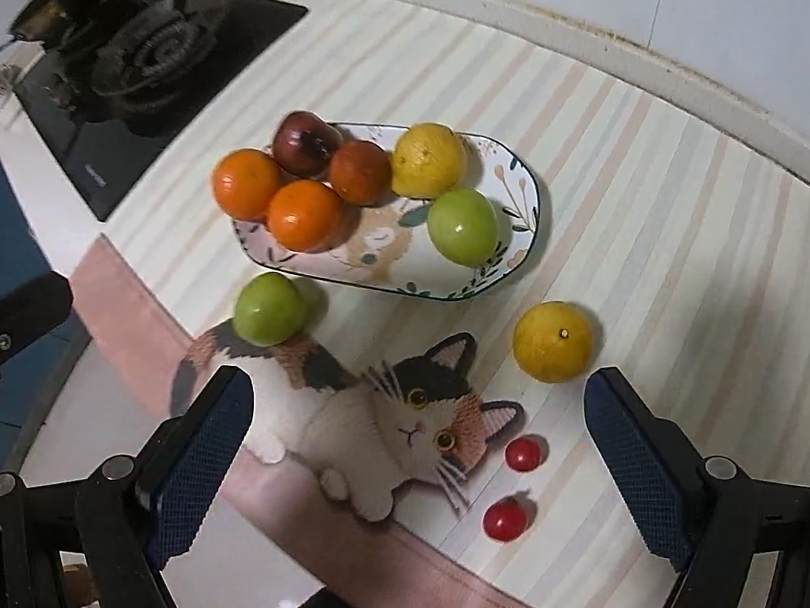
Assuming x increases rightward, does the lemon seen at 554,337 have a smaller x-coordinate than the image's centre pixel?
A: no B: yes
A
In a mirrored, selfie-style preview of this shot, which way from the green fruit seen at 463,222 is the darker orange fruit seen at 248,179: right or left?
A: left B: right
B
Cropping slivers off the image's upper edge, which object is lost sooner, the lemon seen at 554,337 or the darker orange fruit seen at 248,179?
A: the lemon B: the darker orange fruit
B
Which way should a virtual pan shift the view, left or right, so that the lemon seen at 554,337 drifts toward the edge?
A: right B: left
B
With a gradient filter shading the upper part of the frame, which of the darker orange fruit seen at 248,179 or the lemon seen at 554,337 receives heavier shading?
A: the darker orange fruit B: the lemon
A
